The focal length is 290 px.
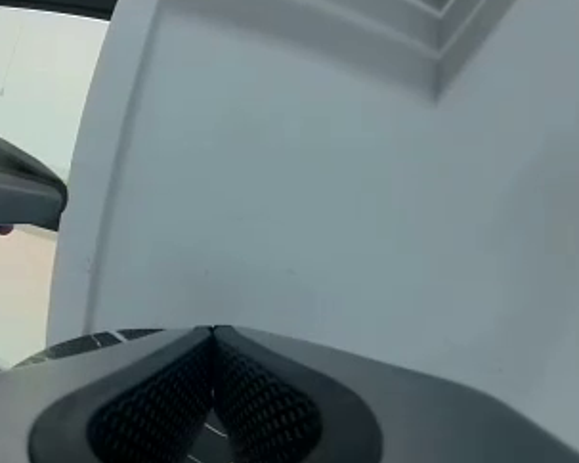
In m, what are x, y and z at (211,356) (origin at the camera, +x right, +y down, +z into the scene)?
(-0.027, 0.048, 0.103)

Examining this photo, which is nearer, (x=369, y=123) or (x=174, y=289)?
(x=174, y=289)

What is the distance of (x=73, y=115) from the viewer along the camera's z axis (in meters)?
0.811

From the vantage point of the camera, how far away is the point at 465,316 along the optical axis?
707 millimetres

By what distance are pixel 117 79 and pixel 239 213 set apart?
0.466 m

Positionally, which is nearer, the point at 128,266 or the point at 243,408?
the point at 243,408

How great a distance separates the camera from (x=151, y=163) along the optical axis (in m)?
0.651

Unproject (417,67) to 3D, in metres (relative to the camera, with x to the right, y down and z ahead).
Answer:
(0.441, -0.507, 0.855)

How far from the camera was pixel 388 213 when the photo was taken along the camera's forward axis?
35.64 inches

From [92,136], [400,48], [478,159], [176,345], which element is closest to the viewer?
[176,345]

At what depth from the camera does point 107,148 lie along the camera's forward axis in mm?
575

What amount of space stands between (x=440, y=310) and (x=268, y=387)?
2.708 ft

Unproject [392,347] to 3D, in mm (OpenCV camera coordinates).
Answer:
(325, 356, 901)

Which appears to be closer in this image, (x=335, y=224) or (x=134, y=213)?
(x=134, y=213)

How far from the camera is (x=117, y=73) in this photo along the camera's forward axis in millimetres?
541

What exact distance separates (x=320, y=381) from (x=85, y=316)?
2.641ft

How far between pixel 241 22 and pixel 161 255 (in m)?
0.669

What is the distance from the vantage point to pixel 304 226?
825 millimetres

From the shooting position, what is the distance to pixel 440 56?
86.5cm

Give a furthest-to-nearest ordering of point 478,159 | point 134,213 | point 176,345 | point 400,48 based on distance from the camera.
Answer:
point 400,48 → point 478,159 → point 134,213 → point 176,345

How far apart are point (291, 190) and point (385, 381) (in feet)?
2.386

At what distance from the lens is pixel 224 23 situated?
631mm

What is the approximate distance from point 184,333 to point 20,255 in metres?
1.172
